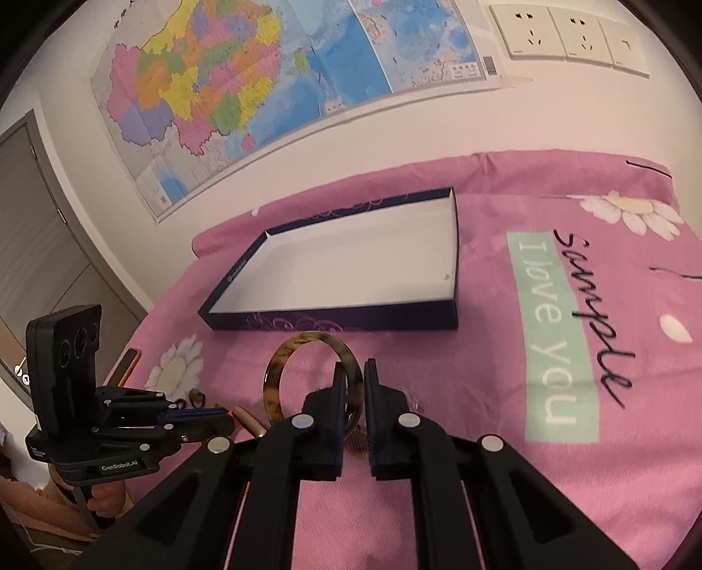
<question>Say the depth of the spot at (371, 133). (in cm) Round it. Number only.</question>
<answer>35</answer>
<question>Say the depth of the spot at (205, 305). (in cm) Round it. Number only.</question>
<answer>31</answer>
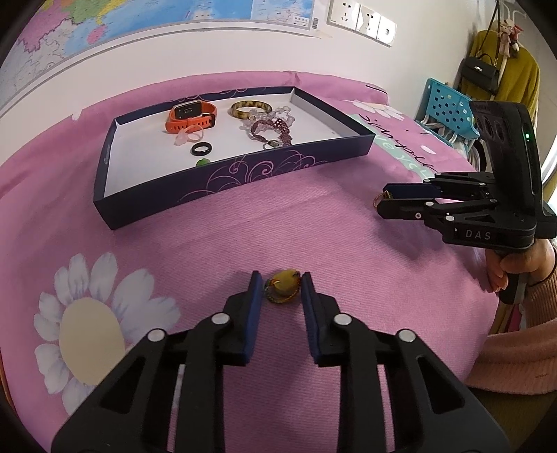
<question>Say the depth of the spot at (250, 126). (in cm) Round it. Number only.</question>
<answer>24</answer>
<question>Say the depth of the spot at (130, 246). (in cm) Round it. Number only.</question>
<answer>13</answer>
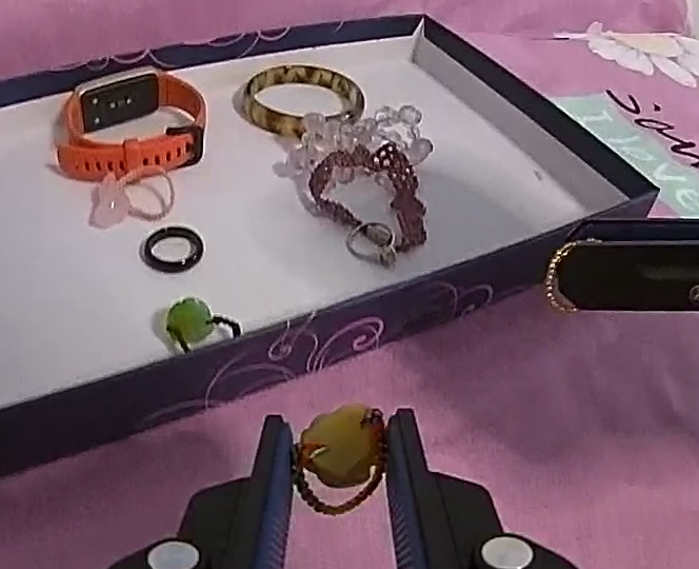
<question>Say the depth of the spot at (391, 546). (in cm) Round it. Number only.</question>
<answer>17</answer>
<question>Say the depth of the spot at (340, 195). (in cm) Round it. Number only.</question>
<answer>28</answer>
